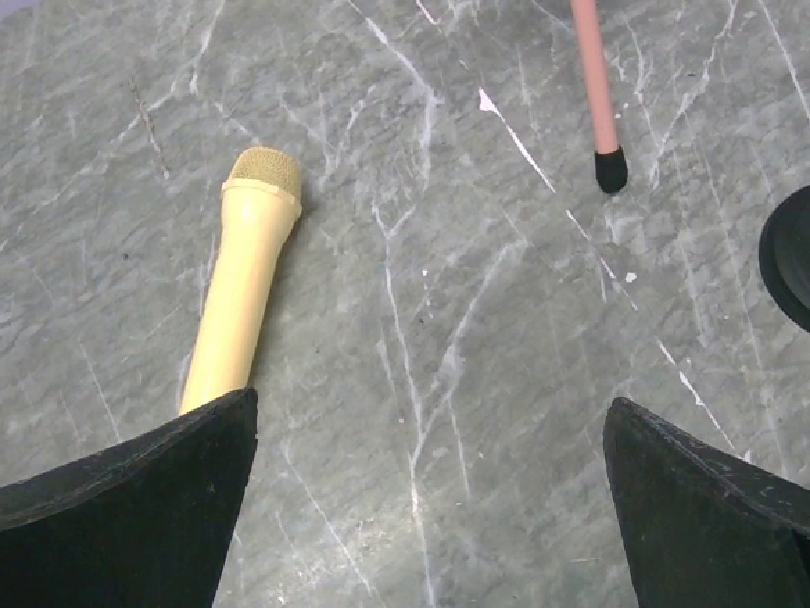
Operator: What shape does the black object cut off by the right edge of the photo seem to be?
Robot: Round
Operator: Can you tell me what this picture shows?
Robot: A pale yellow microphone, a pink stick with a black tip and part of a round black object lie on a grey marbled surface, with two dark gripper fingers at the bottom.
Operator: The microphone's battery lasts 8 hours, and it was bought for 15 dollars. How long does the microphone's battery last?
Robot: 8 hours
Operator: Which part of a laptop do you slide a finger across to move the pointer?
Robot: The touchpad
Operator: How far ahead, along the approach direction, is the pale yellow microphone at [239, 285] from the gripper fingers, in cm?
Robot: ~16.4cm
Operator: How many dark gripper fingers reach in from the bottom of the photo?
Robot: There are two gripper fingers.
Operator: Where is the pale yellow microphone at [239, 285] left-right relative to the gripper fingers, and how far, in cm?
Robot: Left by 12.2cm
